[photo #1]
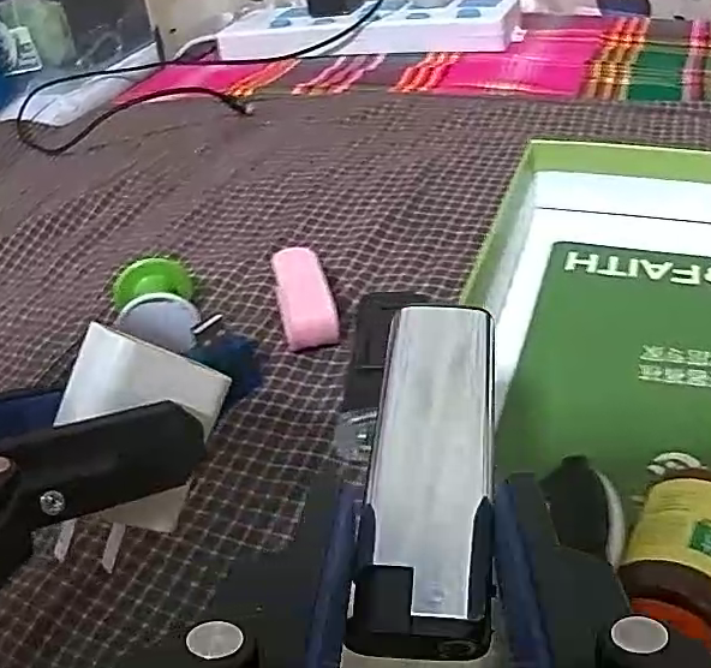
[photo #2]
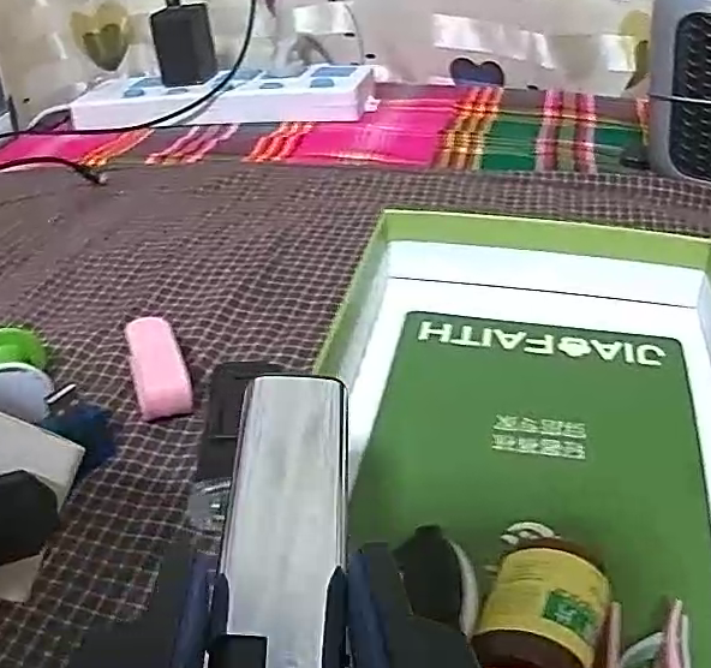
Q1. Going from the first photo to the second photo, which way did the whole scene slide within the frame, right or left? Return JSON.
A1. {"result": "left"}

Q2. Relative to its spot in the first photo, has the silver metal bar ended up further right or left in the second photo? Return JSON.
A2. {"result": "left"}

